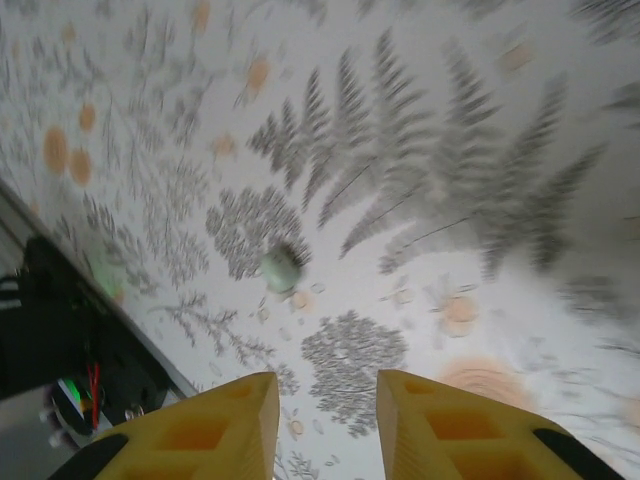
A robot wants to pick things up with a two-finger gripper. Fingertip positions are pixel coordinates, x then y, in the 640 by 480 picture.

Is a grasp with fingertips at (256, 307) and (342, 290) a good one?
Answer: No

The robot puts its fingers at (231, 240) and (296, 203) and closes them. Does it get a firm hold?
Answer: No

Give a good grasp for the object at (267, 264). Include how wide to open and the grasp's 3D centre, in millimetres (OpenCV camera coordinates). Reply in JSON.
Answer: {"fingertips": [[259, 282], [310, 255]], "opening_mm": 37, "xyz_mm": [-21, 16, 206]}

